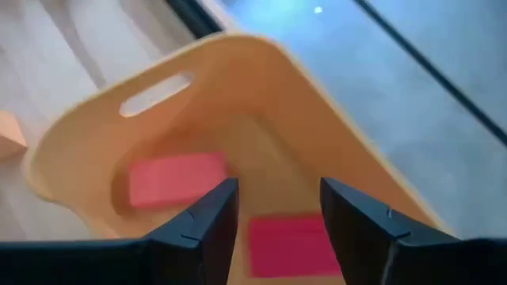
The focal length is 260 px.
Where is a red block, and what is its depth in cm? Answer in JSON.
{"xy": [173, 179], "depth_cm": 15.9}
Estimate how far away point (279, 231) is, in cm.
16.6
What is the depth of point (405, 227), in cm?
6.3
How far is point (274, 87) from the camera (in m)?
0.174
